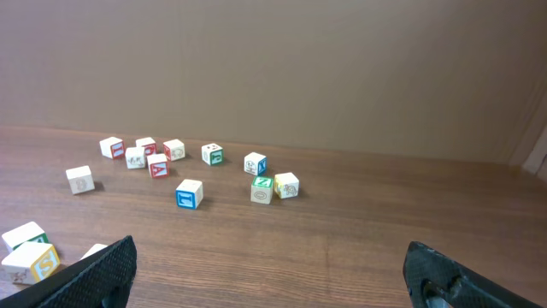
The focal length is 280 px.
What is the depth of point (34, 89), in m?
0.619
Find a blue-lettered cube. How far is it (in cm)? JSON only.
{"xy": [255, 159], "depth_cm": 50.8}
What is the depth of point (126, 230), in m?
0.363
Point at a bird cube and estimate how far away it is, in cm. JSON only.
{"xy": [189, 192], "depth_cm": 40.4}
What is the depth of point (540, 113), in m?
0.577
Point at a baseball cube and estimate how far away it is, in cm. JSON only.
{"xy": [79, 174], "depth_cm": 42.3}
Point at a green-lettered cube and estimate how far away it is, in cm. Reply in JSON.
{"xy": [262, 183], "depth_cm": 43.3}
